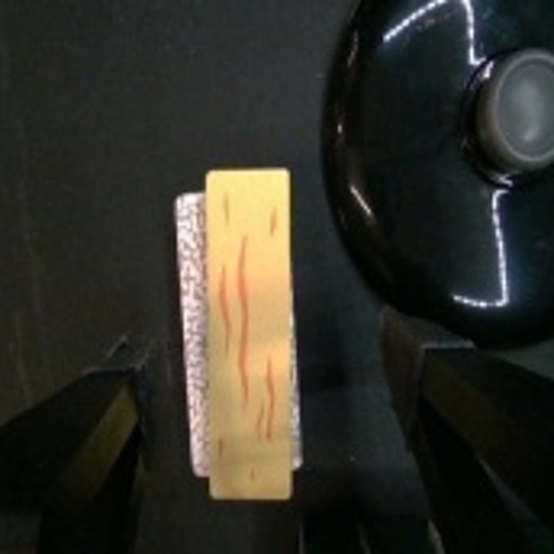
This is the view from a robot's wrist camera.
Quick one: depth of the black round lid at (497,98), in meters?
The camera is 0.158 m from the black round lid at (497,98).
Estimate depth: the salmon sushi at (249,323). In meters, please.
About 0.160 m from the camera.
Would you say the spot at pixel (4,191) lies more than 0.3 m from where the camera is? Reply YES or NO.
NO.
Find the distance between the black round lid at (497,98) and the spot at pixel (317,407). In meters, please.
It's about 0.100 m.
